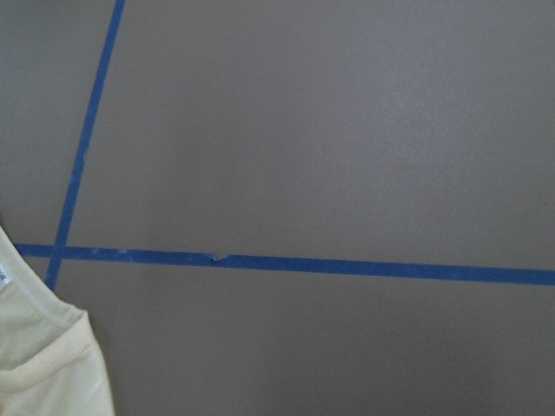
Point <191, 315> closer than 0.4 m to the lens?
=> yes
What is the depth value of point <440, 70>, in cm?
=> Looks like 32.6 cm.
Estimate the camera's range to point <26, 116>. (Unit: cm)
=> 36.6 cm from the camera.
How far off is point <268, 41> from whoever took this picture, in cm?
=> I'd say 35.9 cm.
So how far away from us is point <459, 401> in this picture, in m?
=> Approximately 0.249 m.
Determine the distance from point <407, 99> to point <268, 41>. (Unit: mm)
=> Just about 133 mm.
